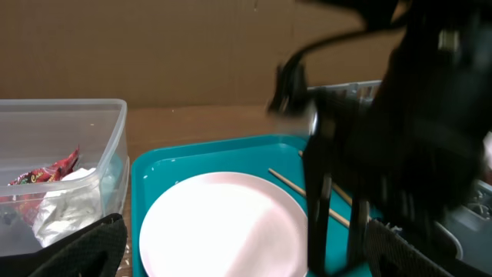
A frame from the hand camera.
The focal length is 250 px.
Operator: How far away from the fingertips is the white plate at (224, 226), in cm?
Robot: 21.7 centimeters
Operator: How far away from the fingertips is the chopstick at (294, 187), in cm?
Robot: 28.7 centimeters
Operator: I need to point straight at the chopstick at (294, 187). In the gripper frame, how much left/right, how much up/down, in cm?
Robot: right 7.1 centimeters, then down 15.5 centimeters
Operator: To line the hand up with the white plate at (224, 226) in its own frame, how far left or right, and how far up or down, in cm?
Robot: left 2.6 centimeters, then down 15.3 centimeters
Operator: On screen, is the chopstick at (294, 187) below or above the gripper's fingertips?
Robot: above
